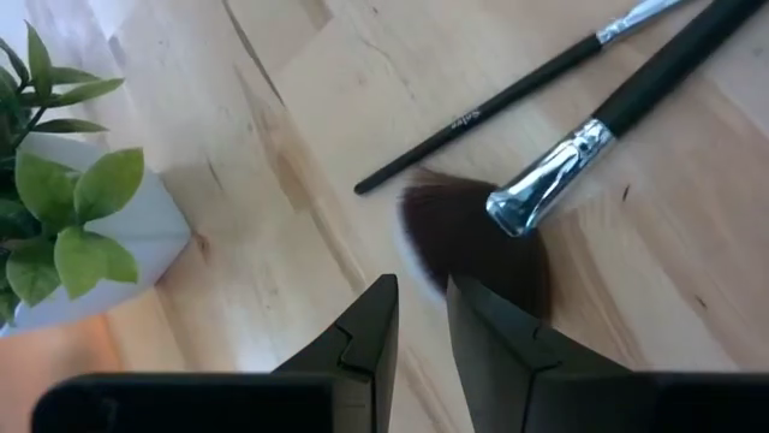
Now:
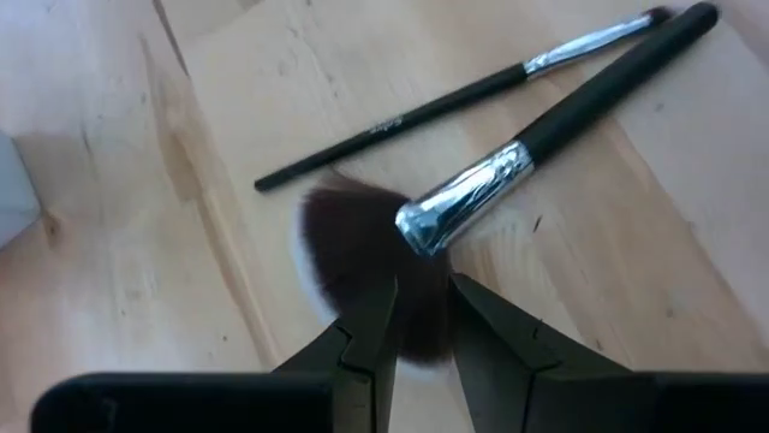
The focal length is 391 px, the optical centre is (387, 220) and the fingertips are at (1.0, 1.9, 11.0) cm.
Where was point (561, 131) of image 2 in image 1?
[641, 101]
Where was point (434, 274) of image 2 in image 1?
[527, 252]
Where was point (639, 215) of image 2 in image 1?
[739, 171]
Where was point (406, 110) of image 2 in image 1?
[482, 100]
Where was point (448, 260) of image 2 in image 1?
[540, 238]
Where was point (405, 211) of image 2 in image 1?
[494, 197]
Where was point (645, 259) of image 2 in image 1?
[749, 215]
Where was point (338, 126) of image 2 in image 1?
[419, 126]
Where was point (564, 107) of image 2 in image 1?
[643, 75]
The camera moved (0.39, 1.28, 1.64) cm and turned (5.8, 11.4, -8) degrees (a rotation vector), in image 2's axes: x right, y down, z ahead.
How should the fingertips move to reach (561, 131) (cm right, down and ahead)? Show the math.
Same point in image 1: (641, 101)
Lens distortion: small
With the camera's turn undone = (641, 101) rotated by (-5.8, -11.4, 8) degrees = (548, 179)
Disparity in y = 179 − 131 = 48 px
Pixels from centre = 179 − 220 = -41 px
Depth = (focal length × move down − pixels from centre × move ahead) ÷ disparity = (391 × 1.28 − (-41) × 1.64) ÷ 48 = (500.48 − (-67.24)) ÷ 48 = 567.72 ÷ 48 = 11.8 cm
Right of the camera = (x − centre x) × depth ÷ focal length = (561 − 387) × 11.8 ÷ 391 = 5.3 cm
Down from the camera = (y − centre y) × depth ÷ focal length = (131 − 220) × 11.8 ÷ 391 = -2.7 cm
From the fingertips = (right, down, depth) − fingertips = (5.3, -2.7, 11.8) − (1.0, 1.9, 11.0) = (4.3, -4.6, 0.8) cm
Is that point where the fingertips would close? no
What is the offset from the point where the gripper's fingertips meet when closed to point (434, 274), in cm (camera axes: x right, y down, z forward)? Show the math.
Same point in image 1: (527, 252)
Lens distortion: small
With the camera's turn undone = (527, 252) rotated by (-5.8, -11.4, 8) degrees = (437, 303)
Disparity in y = 303 − 274 = 29 px
Pixels from centre = 303 − 220 = 83 px
Depth = (focal length × move down − pixels from centre × move ahead) ÷ disparity = (391 × 1.28 − 83 × 1.64) ÷ 29 = (500.48 − 136.12) ÷ 29 = 364.36 ÷ 29 = 12.6 cm
Right of the camera = (x − centre x) × depth ÷ focal length = (434 − 387) × 12.6 ÷ 391 = 1.5 cm
Down from the camera = (y − centre y) × depth ÷ focal length = (274 − 220) × 12.6 ÷ 391 = 1.7 cm
From the fingertips = (right, down, depth) − fingertips = (1.5, 1.7, 12.6) − (1.0, 1.9, 11.0) = (0.5, -0.2, 1.6) cm
Is that point where the fingertips would close? no
